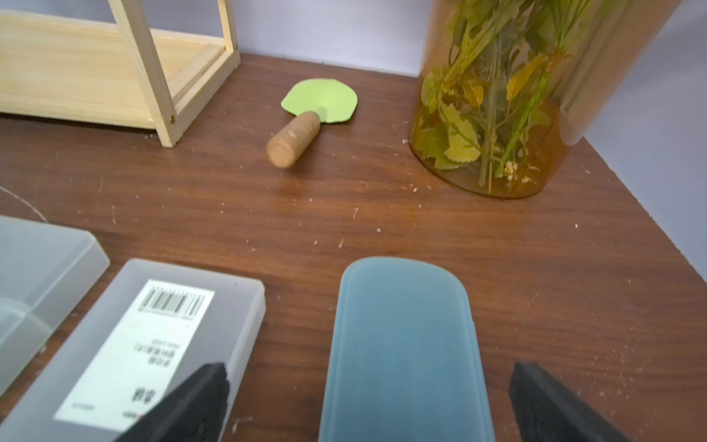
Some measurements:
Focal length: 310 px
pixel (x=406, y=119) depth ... 0.357 m.
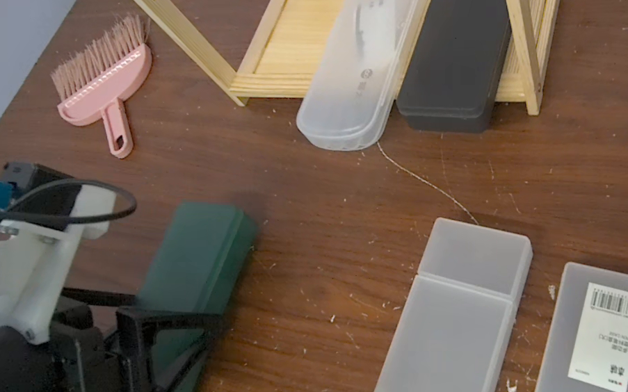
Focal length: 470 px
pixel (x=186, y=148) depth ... 0.561 m.
